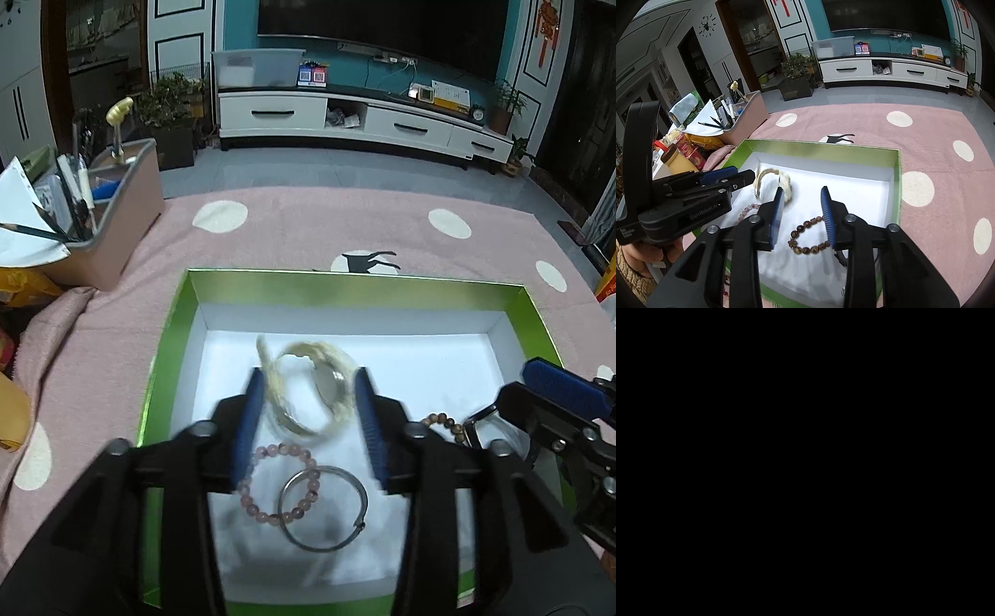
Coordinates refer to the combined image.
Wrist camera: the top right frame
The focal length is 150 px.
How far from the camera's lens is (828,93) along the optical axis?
1.570 meters

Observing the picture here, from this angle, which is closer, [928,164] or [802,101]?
[928,164]

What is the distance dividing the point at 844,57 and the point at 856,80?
0.304 m

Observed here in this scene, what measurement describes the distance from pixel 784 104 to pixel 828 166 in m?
1.600

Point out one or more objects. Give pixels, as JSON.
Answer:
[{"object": "wooden bead bracelet", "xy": [808, 236]}]

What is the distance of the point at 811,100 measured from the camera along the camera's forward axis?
5.126 feet

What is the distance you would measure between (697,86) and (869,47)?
3.835 metres

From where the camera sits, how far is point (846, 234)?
0.229 feet

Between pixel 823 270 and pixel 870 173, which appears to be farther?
pixel 870 173

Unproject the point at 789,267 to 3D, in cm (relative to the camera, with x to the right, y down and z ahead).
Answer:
(-2.0, 15.5, 15.3)

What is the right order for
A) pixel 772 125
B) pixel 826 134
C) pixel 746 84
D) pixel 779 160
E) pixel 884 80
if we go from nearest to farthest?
pixel 779 160, pixel 826 134, pixel 772 125, pixel 884 80, pixel 746 84

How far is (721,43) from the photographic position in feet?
5.634

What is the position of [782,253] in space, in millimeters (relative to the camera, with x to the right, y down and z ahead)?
(-30, 142, 172)

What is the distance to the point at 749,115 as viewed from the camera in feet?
1.372

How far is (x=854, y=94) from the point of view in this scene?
4.657 feet

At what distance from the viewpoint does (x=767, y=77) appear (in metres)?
2.924

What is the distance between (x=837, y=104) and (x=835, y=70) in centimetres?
46.6

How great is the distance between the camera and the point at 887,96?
1237 mm
